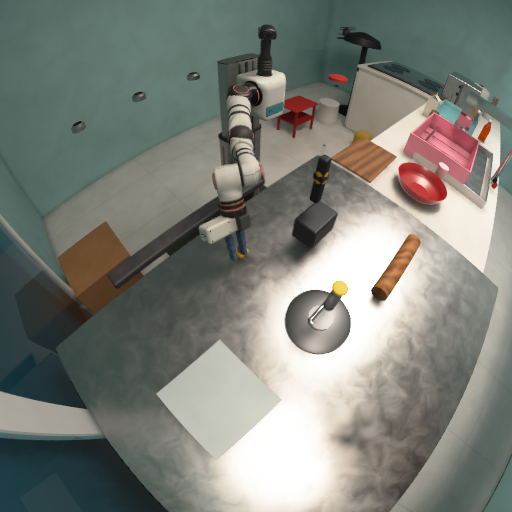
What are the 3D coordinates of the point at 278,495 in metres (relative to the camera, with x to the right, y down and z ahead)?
(0.053, 0.559, 0.444)

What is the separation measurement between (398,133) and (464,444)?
2.158 m

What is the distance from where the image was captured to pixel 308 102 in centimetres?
267.2

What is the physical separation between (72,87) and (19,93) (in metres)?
0.493

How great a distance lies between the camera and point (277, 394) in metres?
0.589

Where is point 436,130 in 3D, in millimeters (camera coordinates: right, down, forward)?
(1239, -861, 1395)

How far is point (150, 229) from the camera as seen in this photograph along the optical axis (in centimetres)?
205.8

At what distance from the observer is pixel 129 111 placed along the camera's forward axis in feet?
7.217

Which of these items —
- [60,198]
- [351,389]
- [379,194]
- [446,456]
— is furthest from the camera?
[60,198]

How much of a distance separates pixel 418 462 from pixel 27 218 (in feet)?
8.730

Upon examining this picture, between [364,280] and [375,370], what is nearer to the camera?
[375,370]

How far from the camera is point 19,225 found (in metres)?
1.290

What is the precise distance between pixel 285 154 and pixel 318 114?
3.212ft

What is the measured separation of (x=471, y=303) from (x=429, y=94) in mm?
2487

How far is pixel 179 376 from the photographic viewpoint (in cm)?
59.8

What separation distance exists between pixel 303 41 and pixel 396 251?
12.988 ft

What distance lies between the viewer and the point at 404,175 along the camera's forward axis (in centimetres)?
108.9

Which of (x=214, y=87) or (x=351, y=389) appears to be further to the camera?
(x=214, y=87)

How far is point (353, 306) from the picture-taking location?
0.721 metres

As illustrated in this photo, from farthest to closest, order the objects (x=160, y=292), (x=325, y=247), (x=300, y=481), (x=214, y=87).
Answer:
(x=214, y=87), (x=325, y=247), (x=160, y=292), (x=300, y=481)

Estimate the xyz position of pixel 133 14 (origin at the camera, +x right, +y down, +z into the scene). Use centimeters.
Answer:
(-108.1, -213.2, 148.2)

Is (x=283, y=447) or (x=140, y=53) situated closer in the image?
(x=283, y=447)

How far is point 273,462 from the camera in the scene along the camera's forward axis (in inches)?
19.41
